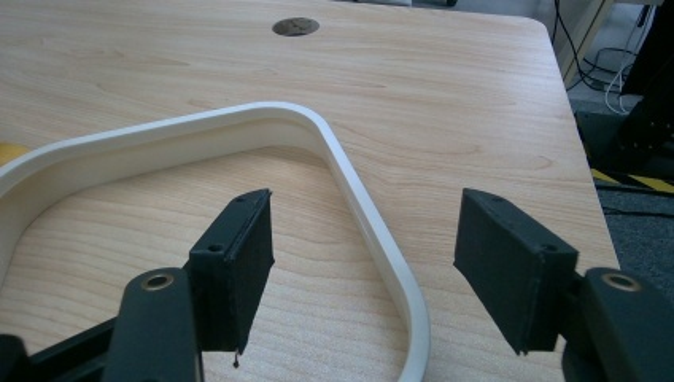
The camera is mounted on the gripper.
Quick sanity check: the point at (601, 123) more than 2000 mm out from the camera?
No.
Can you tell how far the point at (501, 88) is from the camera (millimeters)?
269 mm, roughly.
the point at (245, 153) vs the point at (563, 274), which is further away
Probably the point at (245, 153).
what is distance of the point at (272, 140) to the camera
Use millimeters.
The camera is 223 mm from the point at (272, 140).
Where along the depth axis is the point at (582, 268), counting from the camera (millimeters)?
The camera is 162 mm from the point at (582, 268).
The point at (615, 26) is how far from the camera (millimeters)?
Roughly 1690 mm.
